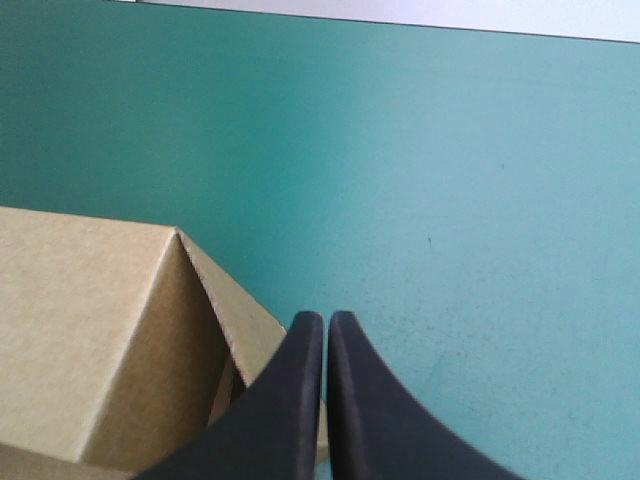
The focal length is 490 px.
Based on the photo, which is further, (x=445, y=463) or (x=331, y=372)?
(x=331, y=372)

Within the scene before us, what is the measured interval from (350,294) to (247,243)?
0.099 m

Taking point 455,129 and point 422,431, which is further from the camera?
point 455,129

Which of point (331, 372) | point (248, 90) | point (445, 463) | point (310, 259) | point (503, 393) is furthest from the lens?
point (248, 90)

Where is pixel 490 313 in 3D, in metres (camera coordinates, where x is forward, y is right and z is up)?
(0.367, 0.127, -0.071)

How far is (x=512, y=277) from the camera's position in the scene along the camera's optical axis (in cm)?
37.3

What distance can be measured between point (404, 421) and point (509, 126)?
389 mm

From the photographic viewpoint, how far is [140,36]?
1.741 ft

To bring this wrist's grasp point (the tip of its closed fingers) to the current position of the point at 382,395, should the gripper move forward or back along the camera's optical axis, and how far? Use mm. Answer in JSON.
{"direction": "back", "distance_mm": 40}

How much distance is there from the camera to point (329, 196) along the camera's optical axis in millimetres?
423

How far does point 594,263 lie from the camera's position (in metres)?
0.367

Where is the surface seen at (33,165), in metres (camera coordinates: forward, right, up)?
(0.492, -0.281, 0.051)

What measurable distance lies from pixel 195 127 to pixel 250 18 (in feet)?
0.443

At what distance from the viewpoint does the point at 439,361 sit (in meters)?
0.360

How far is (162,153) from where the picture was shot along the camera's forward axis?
0.470m

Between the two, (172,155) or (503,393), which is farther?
(172,155)

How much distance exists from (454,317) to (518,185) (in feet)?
0.392

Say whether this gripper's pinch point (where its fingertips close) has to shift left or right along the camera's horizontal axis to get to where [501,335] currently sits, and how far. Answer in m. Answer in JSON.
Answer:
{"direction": "right", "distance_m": 0.131}

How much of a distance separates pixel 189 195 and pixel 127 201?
2.36 inches

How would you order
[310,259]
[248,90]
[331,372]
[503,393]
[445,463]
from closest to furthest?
[445,463] → [331,372] → [503,393] → [310,259] → [248,90]

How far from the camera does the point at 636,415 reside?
328 mm

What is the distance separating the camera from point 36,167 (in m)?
0.491

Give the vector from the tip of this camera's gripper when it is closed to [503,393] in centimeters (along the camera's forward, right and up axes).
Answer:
(22.4, 12.7, -9.1)

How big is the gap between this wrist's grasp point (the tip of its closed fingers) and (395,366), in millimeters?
261

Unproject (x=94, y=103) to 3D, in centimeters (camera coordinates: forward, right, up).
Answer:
(50.9, -22.9, 11.6)

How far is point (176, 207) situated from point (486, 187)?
0.880 feet

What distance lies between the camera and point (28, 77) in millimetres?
538
